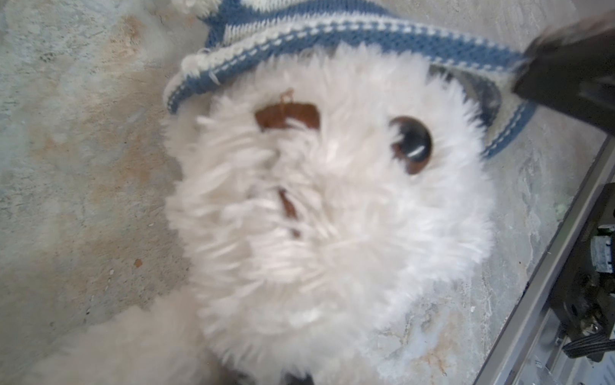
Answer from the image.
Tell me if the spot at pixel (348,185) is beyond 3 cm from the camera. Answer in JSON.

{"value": true}

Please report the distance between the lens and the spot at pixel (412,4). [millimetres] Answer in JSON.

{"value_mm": 257}

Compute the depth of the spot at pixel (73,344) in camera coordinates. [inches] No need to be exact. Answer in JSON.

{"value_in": 4}

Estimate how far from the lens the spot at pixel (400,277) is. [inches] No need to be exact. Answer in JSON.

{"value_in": 3}

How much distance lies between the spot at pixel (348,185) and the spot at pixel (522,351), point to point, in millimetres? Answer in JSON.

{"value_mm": 278}

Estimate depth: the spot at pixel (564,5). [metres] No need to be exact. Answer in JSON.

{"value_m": 0.40}

